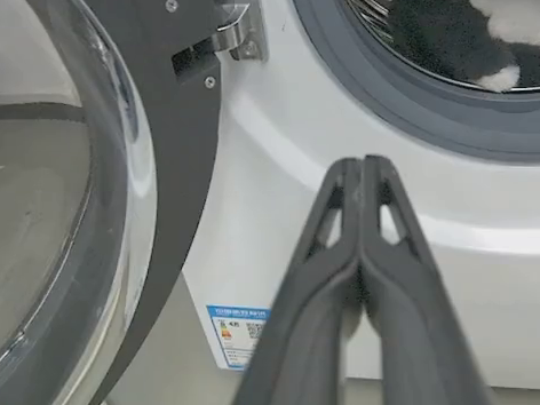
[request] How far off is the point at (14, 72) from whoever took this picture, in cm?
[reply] 22.7 centimeters.
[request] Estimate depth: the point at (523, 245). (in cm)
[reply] 44.1 centimeters.
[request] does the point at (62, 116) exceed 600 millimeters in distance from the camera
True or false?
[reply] False.
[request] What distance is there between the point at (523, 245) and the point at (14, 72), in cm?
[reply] 38.2 centimeters.
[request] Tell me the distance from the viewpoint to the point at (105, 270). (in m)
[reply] 0.278 meters.
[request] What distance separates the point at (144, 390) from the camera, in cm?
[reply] 69.7 centimeters.
